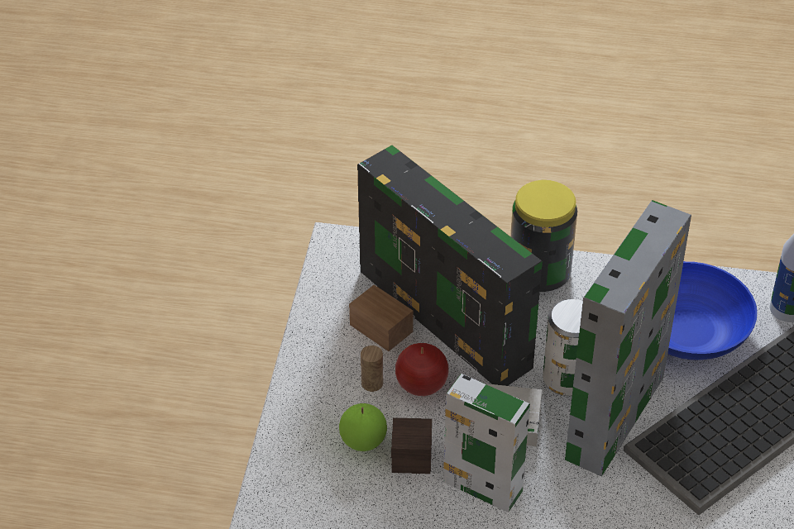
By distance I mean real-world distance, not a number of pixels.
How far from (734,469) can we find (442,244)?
0.46 m

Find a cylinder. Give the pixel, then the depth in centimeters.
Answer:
[371,368], 212.0 centimeters

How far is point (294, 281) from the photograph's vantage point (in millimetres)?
3283

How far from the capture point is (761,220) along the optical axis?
11.166 ft

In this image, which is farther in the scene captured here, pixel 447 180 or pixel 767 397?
pixel 447 180

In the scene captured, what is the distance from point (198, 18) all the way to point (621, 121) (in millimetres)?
1034

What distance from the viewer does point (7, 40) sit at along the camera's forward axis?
12.577 feet

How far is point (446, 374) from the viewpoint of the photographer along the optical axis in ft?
6.96

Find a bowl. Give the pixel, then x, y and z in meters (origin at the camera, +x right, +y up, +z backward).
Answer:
(710,313), at (0.428, -0.067, -2.243)

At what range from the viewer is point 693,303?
2.26 metres

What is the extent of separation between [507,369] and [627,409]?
0.575 feet

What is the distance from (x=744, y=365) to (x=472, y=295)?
381 millimetres

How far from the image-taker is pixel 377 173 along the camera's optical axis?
84.58 inches

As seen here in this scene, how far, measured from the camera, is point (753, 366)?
216.0 cm

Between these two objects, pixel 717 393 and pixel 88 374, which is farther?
pixel 88 374

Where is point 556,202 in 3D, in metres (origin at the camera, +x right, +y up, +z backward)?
(0.213, 0.082, -2.202)

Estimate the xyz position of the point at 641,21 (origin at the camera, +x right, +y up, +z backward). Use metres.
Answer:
(0.576, 0.572, -3.878)

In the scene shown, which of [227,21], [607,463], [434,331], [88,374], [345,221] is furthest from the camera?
[227,21]

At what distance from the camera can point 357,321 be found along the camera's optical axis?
7.273ft
